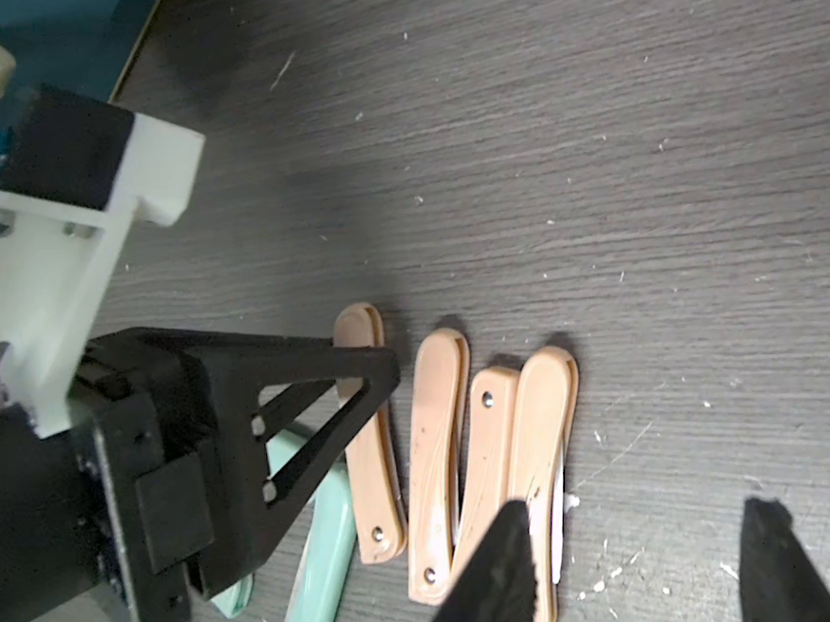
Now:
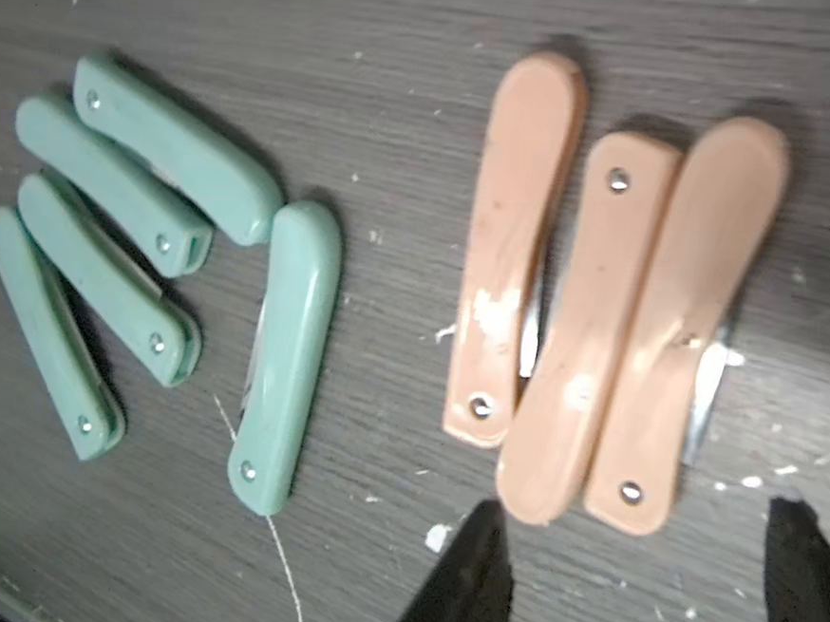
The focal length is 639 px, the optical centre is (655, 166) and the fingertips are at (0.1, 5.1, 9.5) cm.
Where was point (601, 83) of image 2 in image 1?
[476, 340]
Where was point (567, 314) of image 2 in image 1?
[471, 493]
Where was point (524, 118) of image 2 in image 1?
[433, 371]
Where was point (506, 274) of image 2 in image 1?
[434, 476]
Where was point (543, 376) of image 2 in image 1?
[462, 539]
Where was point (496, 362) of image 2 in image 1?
[436, 539]
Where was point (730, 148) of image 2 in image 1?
[539, 367]
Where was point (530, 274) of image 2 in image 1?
[449, 473]
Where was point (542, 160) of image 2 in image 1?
[446, 396]
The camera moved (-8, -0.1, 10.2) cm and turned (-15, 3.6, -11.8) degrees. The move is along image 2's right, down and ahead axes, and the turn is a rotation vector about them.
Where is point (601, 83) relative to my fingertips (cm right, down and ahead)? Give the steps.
Match in image 1: (476, 340)
Lens distortion: small
Without the rotation = (476, 340) rotated by (15, -3.6, 11.8) degrees = (423, 128)
Parallax in x = 423 - 601 = -178 px
Pixels from centre = 423 - 655 = -232 px
Depth = (focal length * move right - pixels from centre * move ahead) / parallax = (639 * (-8) - (-232) * 10.2) / (-178) = (-5112 - (-2366.4)) / (-178) = -2745.6 / (-178) = 15.4 cm
Right of the camera = (x - centre x) * depth / focal length = (601 - 655) * 15.4 / 639 = -1.3 cm
Down from the camera = (y - centre y) * depth / focal length = (83 - 166) * 15.4 / 639 = -2.0 cm
Offset = (right, down, depth) - fingertips = (-1.3, -2.0, 15.4) - (0.1, 5.1, 9.5) = (-1.4, -7.1, 5.9) cm
Would closing now pinch that exact spot? no
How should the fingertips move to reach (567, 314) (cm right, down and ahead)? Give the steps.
Match in image 1: (471, 493)
Lens distortion: small
Without the rotation = (471, 493) rotated by (15, -3.6, 11.8) degrees = (401, 265)
Parallax in x = 401 - 567 = -166 px
Pixels from centre = 401 - 655 = -254 px
Depth = (focal length * move right - pixels from centre * move ahead) / parallax = (639 * (-8) - (-254) * 10.2) / (-166) = (-5112 - (-2590.8)) / (-166) = -2521.2 / (-166) = 15.2 cm
Right of the camera: about -2.1 cm
Down from the camera: about 3.3 cm
Offset = (right, down, depth) - fingertips = (-2.1, 3.3, 15.2) - (0.1, 5.1, 9.5) = (-2.2, -1.8, 5.7) cm
Would closing now pinch that exact spot? no
